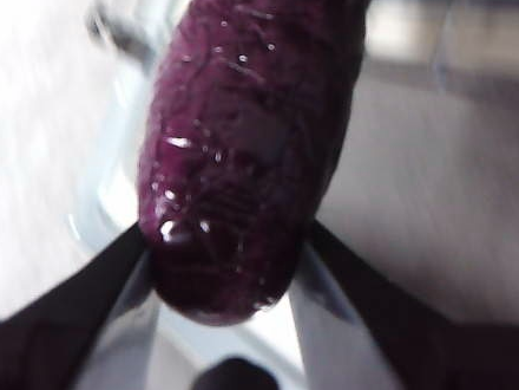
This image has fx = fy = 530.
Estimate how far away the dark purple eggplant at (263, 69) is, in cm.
11.3
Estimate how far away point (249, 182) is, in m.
0.100
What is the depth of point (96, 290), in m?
0.088
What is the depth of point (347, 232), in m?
0.221
